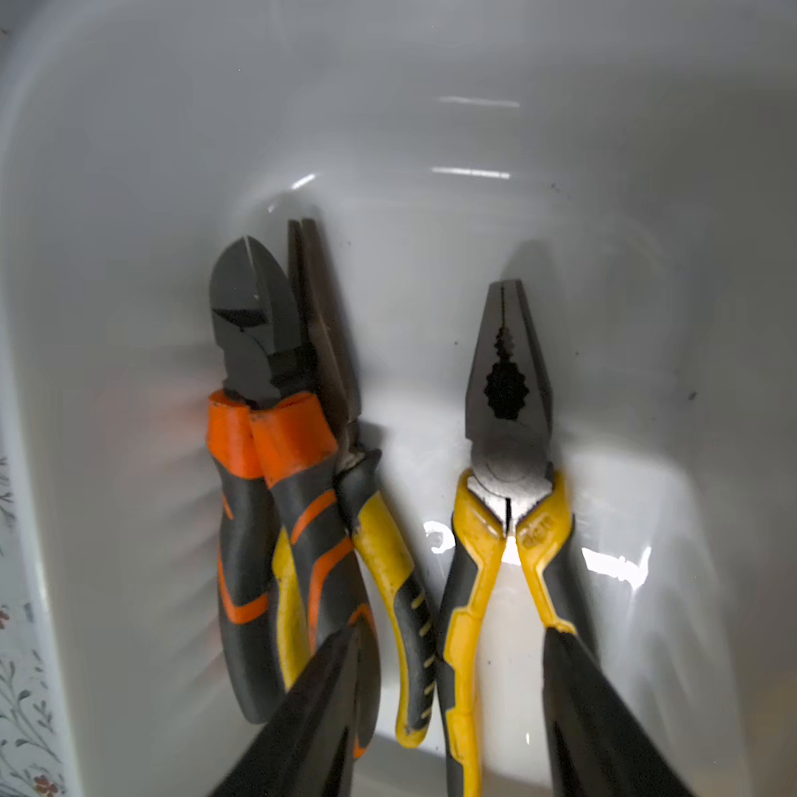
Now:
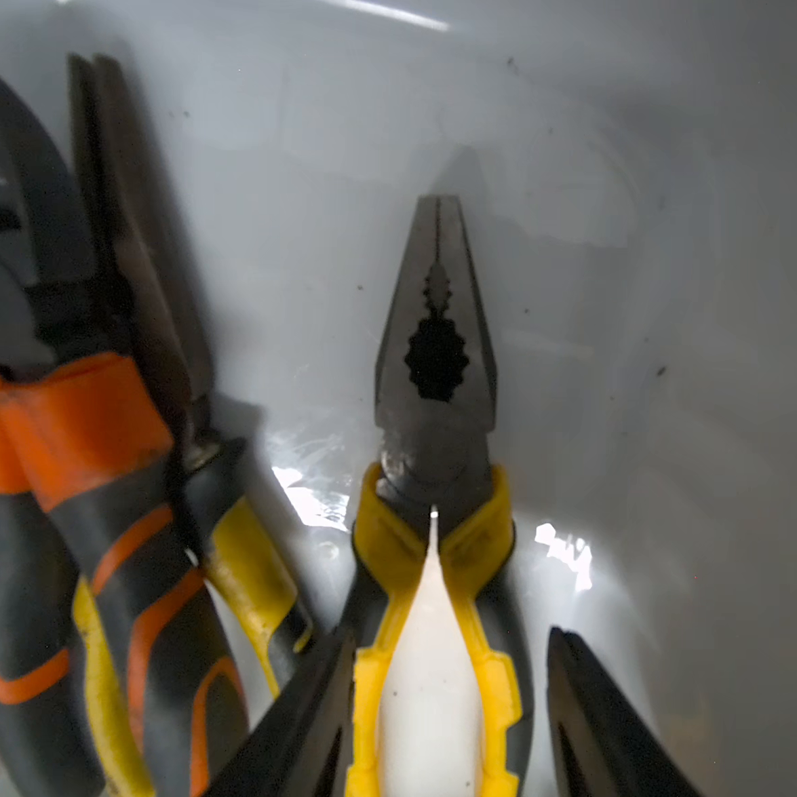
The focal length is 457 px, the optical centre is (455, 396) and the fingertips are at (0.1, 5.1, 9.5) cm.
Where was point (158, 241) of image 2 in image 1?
[332, 322]
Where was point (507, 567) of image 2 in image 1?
[569, 547]
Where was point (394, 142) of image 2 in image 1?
[478, 249]
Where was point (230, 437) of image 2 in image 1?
[371, 448]
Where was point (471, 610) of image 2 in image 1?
[540, 583]
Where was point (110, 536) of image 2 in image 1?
[304, 504]
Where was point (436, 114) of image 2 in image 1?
[506, 228]
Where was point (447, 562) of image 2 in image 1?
[520, 543]
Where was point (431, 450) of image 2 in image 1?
[505, 456]
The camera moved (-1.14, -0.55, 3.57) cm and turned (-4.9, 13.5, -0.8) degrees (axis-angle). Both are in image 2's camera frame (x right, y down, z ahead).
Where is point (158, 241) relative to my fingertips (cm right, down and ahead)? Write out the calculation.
Same point in image 1: (332, 322)
Lens distortion: small
With the camera's turn undone = (332, 322) rotated by (4.9, -13.5, 0.8) degrees = (204, 269)
Parallax in x = 204 − 158 = 46 px
Pixels from centre = 204 − 455 = -251 px
Depth = (focal length × move right − pixels from centre × move ahead) / parallax = (457 × (-1.14) − (-251) × 3.57) / 46 = (-520.98 − (-896.07)) / 46 = 375.09 / 46 = 8.2 cm
Right of the camera ≈ -5.3 cm
Down from the camera ≈ -2.6 cm
Offset = (right, down, depth) − fingertips = (-5.3, -2.6, 8.2) − (0.1, 5.1, 9.5) = (-5.4, -7.7, -1.3) cm
Between the fingers? no
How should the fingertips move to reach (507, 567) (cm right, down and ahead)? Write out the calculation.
Same point in image 1: (569, 547)
Lens distortion: small
With the camera's turn undone = (569, 547) rotated by (4.9, -13.5, 0.8) degrees = (456, 502)
Parallax in y = 502 − 567 = -65 px
Pixels from centre = 502 − 396 = 106 px
Depth = (focal length × move down − pixels from centre × move ahead) / parallax = (457 × (-0.55) − 106 × 3.57) / (-65) = (-251.35 − 378.42) / (-65) = -629.77 / (-65) = 9.7 cm
Right of the camera ≈ 1.1 cm
Down from the camera ≈ 3.4 cm
Offset = (right, down, depth) − fingertips = (1.1, 3.4, 9.7) − (0.1, 5.1, 9.5) = (1.0, -1.7, 0.2) cm
Between the fingers? maybe
